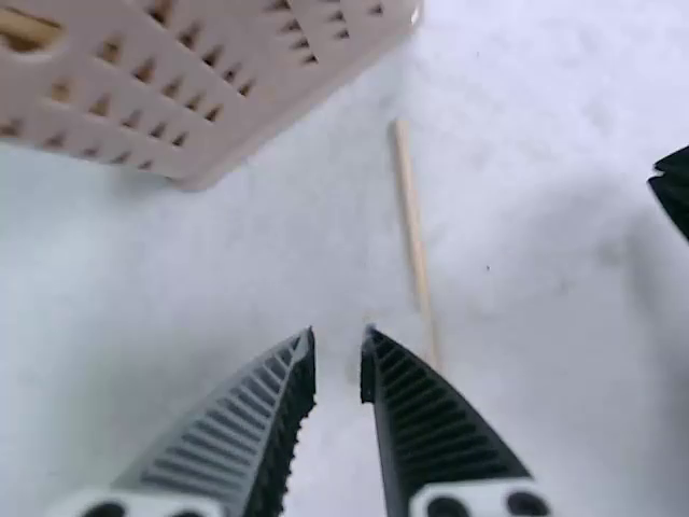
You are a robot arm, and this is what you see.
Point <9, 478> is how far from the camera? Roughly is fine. I'd estimate 11 in.
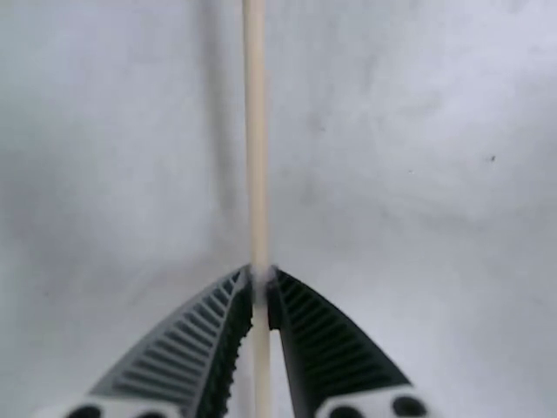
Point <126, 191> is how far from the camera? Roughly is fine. I'd estimate 6 in.
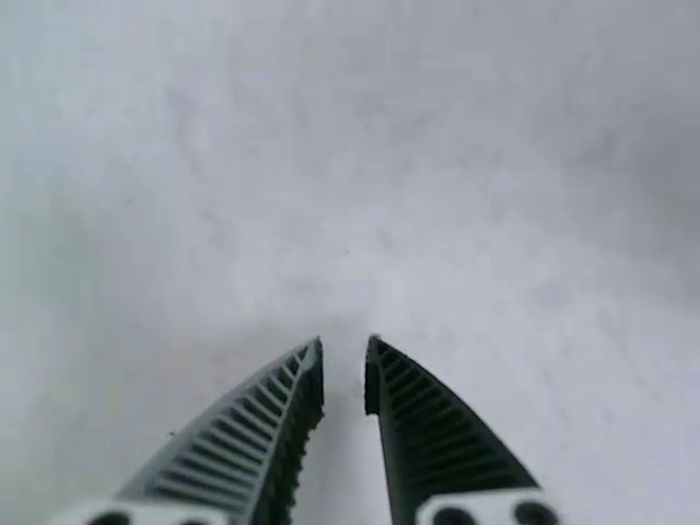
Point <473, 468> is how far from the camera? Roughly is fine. I'd estimate 3 in.
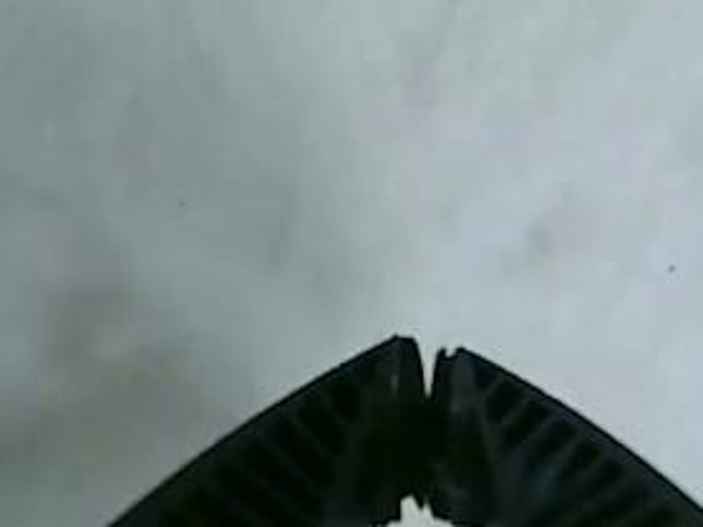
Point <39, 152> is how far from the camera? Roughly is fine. I'd estimate 6 in.
